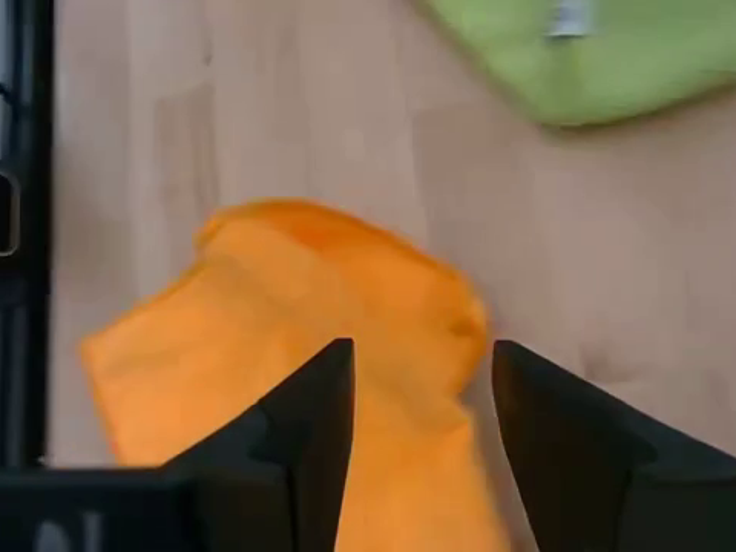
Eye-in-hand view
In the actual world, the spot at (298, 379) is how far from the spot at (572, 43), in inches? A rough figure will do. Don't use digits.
eight inches
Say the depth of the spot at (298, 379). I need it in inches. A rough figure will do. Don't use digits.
three inches
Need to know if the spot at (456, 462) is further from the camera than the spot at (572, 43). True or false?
false
